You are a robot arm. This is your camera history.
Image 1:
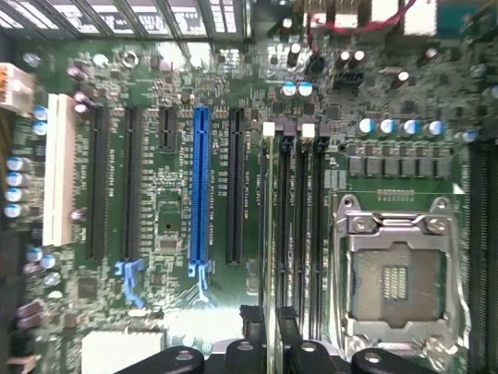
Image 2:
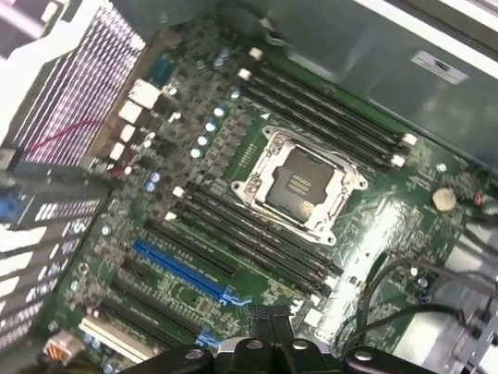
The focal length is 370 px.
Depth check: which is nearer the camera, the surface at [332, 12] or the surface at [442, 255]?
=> Checking the surface at [332, 12] against the surface at [442, 255], the one with less depth is the surface at [332, 12].
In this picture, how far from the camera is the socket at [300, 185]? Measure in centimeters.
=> The depth of the socket at [300, 185] is 31.6 cm.
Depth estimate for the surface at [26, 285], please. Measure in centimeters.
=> The camera sees the surface at [26, 285] at a depth of 27.5 cm.
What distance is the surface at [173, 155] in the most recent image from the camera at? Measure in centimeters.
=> The surface at [173, 155] in the most recent image is at a depth of 32.5 cm.
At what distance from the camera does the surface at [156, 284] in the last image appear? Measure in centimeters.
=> The distance between the camera and the surface at [156, 284] in the last image comes out to 32.6 cm.
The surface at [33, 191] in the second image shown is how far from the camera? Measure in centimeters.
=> The distance from the camera to the surface at [33, 191] in the second image shown is 22.2 cm.
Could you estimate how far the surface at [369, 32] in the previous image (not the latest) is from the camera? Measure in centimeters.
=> The z-distance from the camera to the surface at [369, 32] in the previous image (not the latest) is 20.7 cm.
